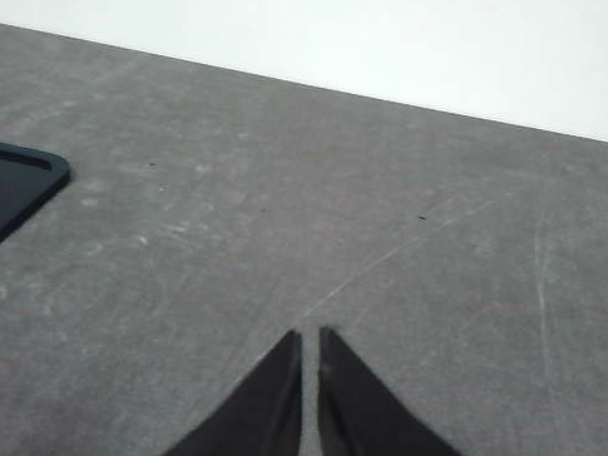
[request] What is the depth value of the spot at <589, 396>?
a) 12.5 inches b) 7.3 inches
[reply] a
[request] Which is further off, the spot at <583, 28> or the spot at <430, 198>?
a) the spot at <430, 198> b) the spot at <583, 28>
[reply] b
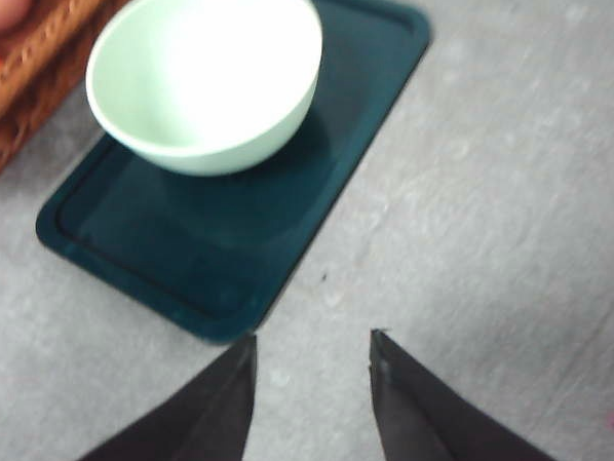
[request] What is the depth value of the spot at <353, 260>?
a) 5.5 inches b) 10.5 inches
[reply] b
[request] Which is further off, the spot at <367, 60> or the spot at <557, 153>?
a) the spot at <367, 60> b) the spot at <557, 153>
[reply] a
